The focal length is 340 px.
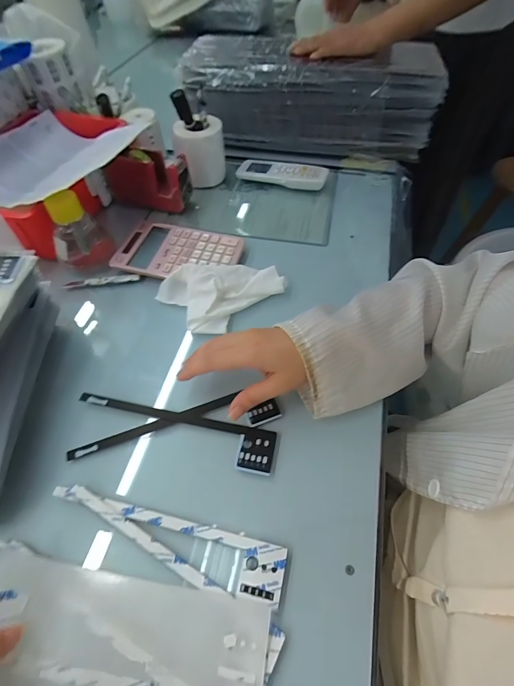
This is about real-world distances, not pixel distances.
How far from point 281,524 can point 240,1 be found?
1.61m

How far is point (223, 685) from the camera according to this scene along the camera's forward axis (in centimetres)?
25.0

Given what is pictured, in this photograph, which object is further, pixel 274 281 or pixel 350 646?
pixel 274 281

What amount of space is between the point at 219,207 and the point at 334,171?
0.23m

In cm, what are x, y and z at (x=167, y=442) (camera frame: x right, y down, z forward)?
(-9.3, 10.3, 35.7)

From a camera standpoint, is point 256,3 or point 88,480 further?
point 256,3

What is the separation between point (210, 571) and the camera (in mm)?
292

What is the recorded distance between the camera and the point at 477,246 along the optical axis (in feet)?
2.72

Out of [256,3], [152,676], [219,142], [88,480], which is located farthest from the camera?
[256,3]

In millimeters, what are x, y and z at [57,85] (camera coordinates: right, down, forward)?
(-350, -453, 604)

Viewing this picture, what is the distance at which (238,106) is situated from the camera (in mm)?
619

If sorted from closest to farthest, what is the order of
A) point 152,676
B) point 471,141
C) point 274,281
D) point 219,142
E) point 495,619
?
point 495,619, point 152,676, point 274,281, point 219,142, point 471,141

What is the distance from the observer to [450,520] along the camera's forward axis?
293 millimetres

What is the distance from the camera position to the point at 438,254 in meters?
1.40

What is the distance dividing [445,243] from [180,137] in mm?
1201

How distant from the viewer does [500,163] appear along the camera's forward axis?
3.928 ft

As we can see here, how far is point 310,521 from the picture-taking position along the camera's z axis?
318 mm

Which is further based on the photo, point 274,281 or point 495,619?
point 274,281

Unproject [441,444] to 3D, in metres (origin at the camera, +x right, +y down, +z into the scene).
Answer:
(0.175, 0.097, 0.326)

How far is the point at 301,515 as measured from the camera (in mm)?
320

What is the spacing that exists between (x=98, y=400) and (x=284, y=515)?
230 millimetres

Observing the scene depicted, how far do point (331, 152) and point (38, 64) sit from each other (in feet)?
1.70

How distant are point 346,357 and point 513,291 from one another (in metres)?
0.15
